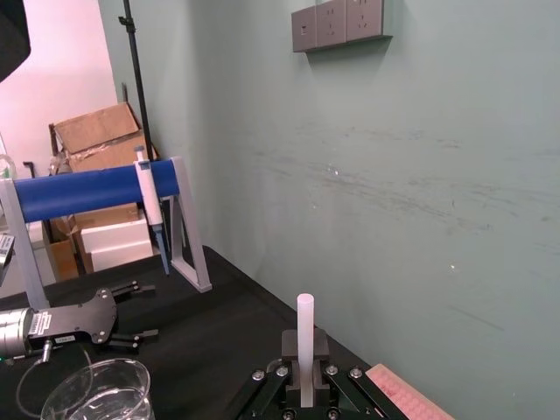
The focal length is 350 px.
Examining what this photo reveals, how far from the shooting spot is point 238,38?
3.521 feet

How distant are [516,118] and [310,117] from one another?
48.2 cm

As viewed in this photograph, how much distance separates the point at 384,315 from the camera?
0.85 meters

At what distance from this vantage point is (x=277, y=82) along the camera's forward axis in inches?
38.17

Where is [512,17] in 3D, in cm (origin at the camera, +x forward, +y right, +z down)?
(50.2, 33.6, -29.2)

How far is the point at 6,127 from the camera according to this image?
2.11m

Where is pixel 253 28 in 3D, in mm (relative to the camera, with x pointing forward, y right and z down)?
(1001, -88, -548)

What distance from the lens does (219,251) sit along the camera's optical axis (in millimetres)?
1604

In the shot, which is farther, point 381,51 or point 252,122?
point 252,122

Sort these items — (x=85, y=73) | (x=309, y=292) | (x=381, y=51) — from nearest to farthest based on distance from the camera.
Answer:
(x=381, y=51), (x=309, y=292), (x=85, y=73)

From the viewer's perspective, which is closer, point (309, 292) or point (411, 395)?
point (411, 395)

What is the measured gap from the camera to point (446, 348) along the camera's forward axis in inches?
28.56

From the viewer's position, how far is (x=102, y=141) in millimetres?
1681

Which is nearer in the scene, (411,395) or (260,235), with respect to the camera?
(411,395)

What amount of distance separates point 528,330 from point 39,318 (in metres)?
0.74

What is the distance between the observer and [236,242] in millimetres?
1431

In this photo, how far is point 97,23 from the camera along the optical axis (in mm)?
2243

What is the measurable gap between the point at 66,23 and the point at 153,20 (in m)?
1.00

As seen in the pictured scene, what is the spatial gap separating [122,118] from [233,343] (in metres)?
1.53

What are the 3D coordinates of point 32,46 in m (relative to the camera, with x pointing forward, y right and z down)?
(2.090, -1.533, -1.033)

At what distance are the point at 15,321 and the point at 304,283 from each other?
2.629 ft

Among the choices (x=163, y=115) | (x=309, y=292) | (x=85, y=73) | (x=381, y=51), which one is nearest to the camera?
(x=381, y=51)

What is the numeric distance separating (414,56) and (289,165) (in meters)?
0.47
